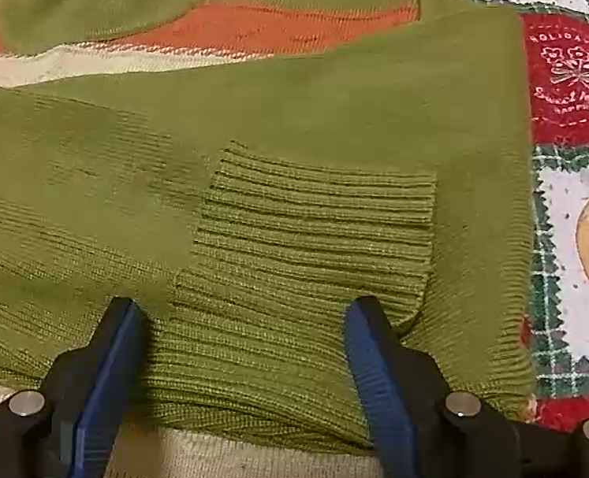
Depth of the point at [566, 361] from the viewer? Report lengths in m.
0.116 m

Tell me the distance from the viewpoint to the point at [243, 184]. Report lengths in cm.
12.7 cm

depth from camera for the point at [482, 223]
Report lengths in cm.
12.3 cm

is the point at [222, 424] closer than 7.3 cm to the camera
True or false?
false

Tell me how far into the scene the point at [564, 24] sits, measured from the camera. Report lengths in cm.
20.7 cm

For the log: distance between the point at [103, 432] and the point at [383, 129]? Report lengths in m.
0.115 m

